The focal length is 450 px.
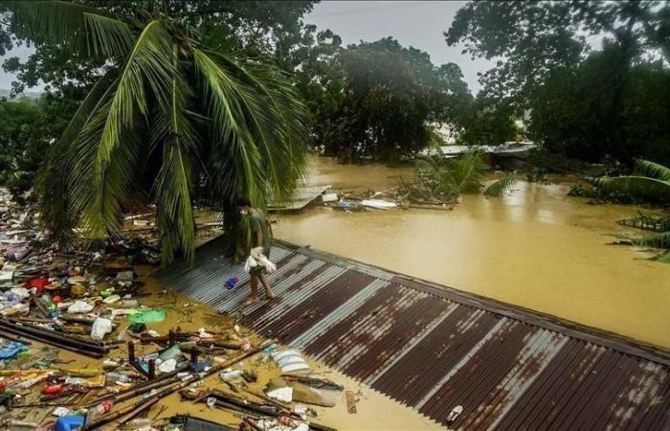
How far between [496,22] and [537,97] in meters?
14.1

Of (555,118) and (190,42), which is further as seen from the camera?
(555,118)

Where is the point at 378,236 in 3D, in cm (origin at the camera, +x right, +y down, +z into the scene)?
(100, 47, 1027)

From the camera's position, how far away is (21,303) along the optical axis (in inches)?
255

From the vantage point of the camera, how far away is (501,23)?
1831 mm

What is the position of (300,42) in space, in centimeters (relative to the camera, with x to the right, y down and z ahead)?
(-96, -476, 1227)

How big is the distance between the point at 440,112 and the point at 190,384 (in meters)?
19.1

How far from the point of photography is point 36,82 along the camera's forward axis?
10.9m

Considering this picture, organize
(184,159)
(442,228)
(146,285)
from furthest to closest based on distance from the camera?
(442,228), (146,285), (184,159)

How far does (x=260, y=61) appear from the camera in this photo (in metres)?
7.55

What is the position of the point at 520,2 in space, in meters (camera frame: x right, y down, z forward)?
(0.68, -0.78, 1.63)

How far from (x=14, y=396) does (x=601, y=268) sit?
8719 mm

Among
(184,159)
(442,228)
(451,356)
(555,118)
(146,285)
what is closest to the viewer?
(451,356)

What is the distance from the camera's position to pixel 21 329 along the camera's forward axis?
217 inches

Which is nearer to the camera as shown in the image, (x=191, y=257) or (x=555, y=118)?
(x=191, y=257)

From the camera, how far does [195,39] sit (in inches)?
288

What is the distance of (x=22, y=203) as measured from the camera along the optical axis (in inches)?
446

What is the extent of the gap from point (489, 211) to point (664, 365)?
28.5 feet

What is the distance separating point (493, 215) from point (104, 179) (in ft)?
31.3

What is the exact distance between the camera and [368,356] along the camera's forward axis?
4875mm

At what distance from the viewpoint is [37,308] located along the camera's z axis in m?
6.29

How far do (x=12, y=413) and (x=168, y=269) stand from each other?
3504mm

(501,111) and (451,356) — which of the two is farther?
(501,111)
